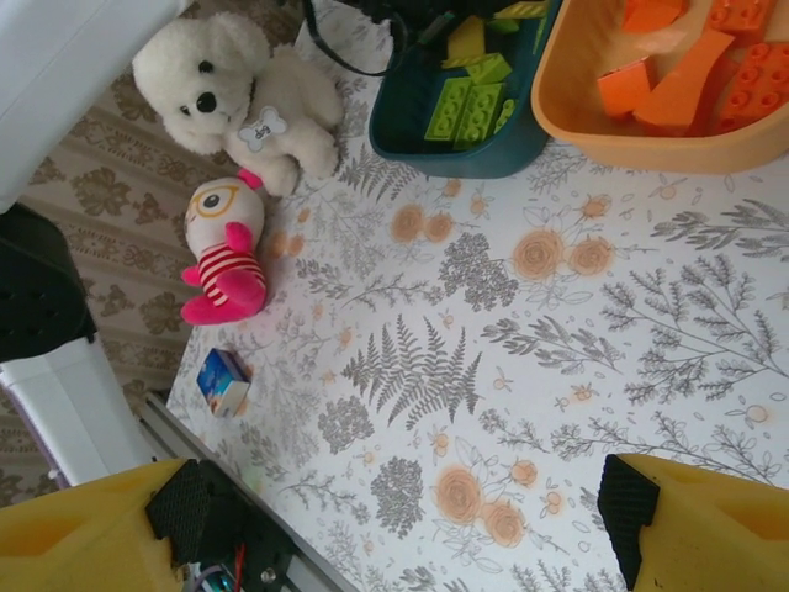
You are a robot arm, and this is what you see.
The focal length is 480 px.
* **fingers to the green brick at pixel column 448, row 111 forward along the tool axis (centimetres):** 42
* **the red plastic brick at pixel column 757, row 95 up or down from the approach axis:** up
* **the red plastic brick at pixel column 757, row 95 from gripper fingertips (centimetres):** 33
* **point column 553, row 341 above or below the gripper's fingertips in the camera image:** above
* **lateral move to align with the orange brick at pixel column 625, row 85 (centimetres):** right: 16
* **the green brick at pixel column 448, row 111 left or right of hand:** right
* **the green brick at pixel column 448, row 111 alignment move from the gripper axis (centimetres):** right: 5 and up: 4
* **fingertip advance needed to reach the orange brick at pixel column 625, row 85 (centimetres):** 29
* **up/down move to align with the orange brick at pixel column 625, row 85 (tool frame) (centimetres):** up: 6
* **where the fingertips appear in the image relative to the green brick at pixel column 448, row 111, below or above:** below
